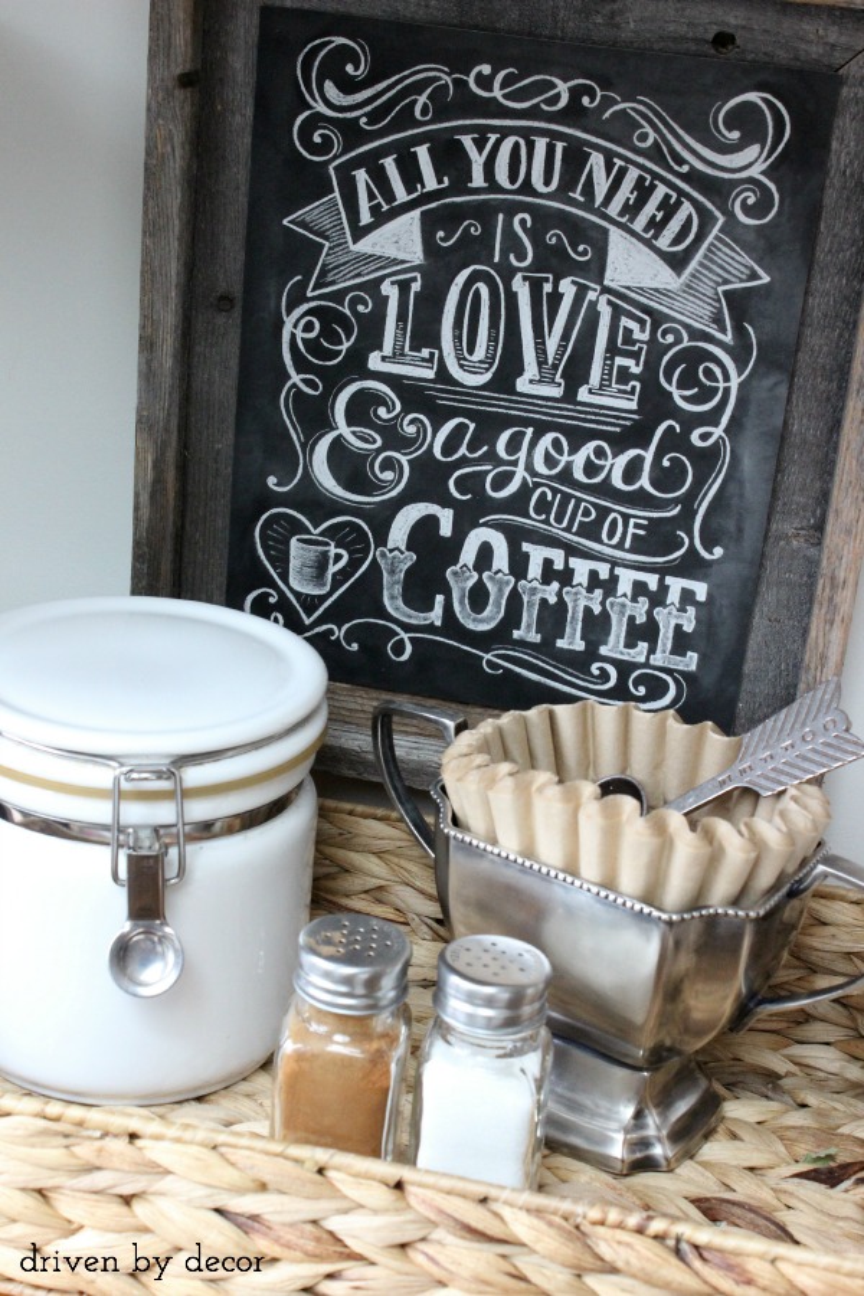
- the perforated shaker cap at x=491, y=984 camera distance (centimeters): 72
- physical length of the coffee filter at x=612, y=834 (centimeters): 15
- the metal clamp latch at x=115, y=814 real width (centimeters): 3
